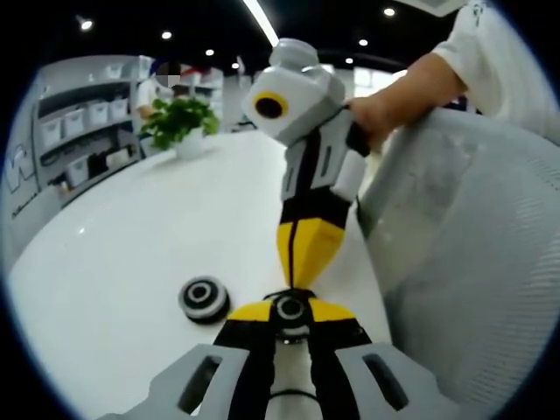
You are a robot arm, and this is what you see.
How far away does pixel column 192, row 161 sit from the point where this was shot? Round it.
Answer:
64cm, roughly.
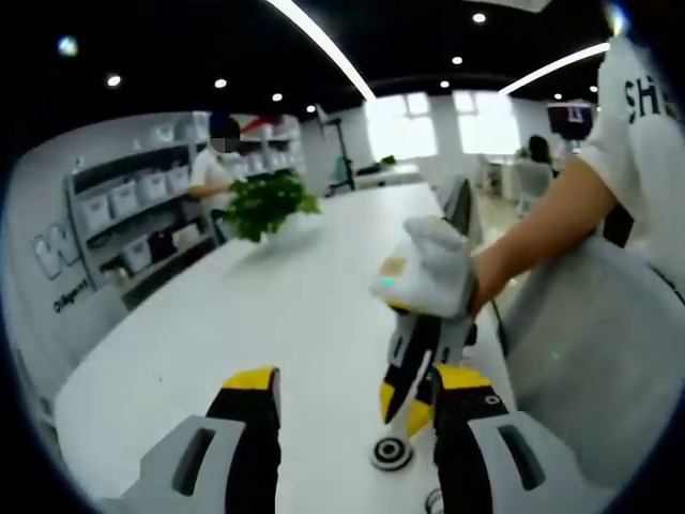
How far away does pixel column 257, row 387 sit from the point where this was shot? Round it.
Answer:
8cm, roughly.
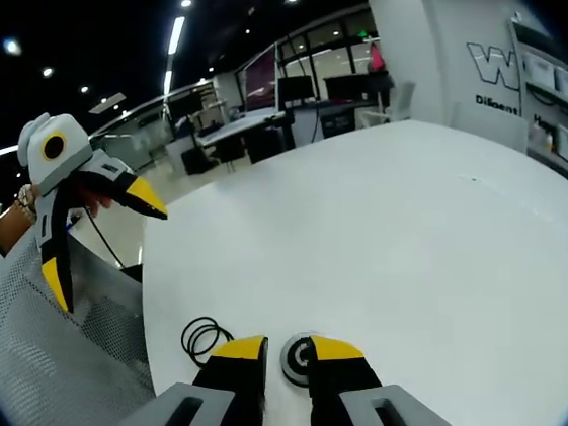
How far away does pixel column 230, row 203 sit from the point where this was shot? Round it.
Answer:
40cm, roughly.
